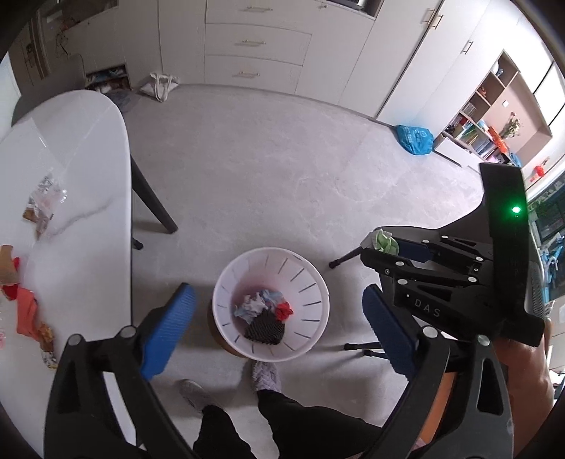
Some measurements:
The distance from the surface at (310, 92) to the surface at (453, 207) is 1.65 metres.
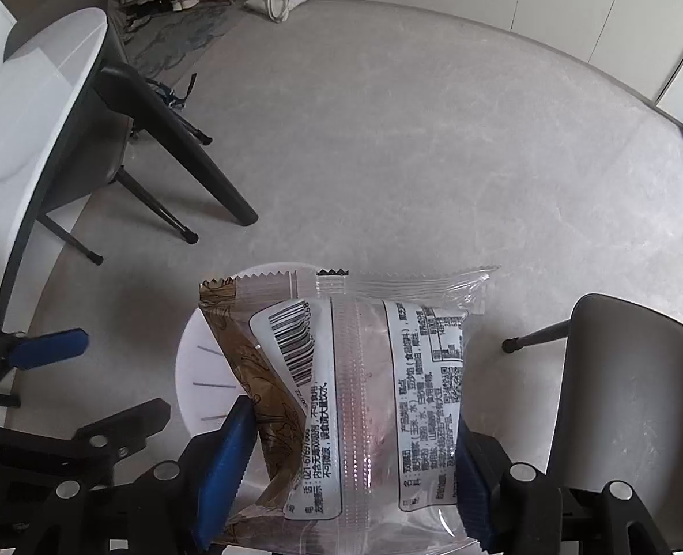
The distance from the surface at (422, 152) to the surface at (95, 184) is 0.94 metres.
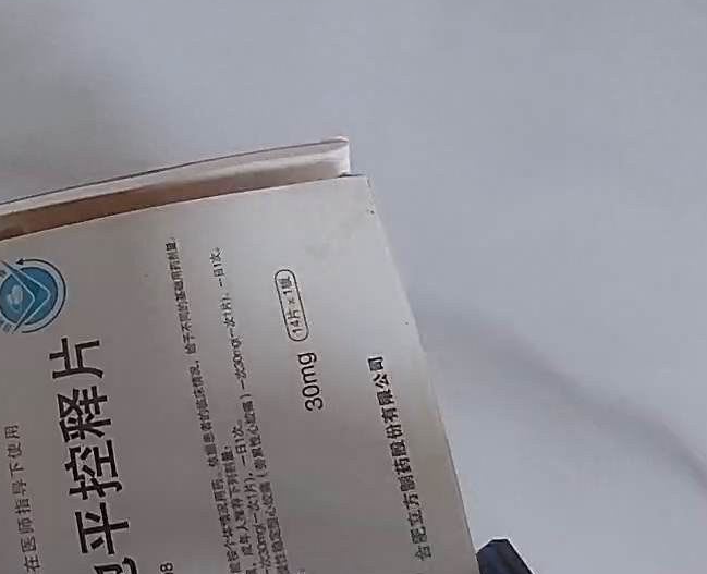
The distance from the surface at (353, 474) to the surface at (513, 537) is 0.16 metres.
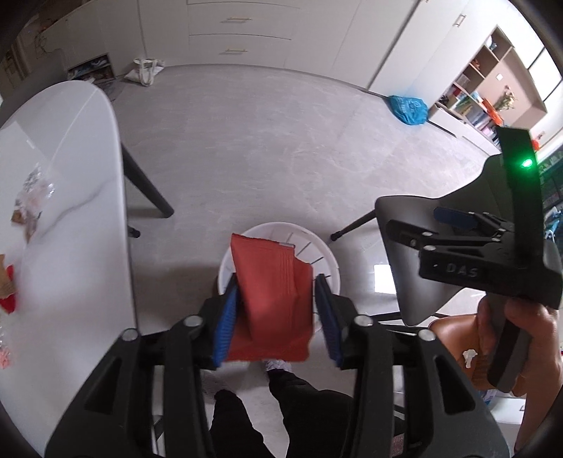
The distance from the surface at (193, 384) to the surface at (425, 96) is 2.44 metres.
